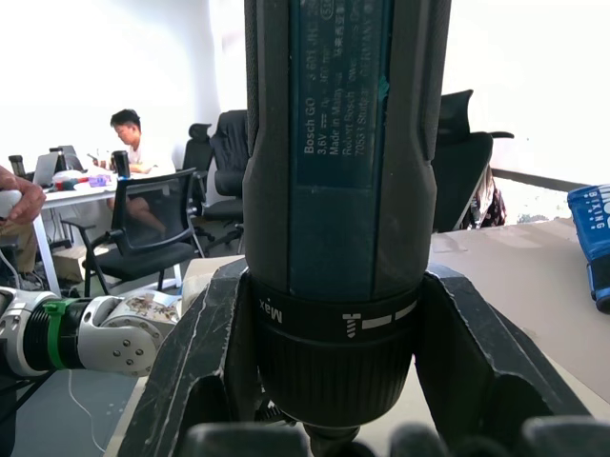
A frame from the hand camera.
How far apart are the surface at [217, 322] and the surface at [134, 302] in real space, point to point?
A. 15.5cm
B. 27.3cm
B
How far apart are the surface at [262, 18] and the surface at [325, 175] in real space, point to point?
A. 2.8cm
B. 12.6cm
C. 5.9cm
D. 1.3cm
A
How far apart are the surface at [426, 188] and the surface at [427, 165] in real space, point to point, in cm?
0.4cm
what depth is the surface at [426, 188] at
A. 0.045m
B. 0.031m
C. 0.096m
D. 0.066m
D
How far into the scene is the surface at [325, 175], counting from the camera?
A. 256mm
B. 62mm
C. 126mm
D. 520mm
B
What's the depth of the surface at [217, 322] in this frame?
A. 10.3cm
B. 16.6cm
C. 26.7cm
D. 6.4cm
D
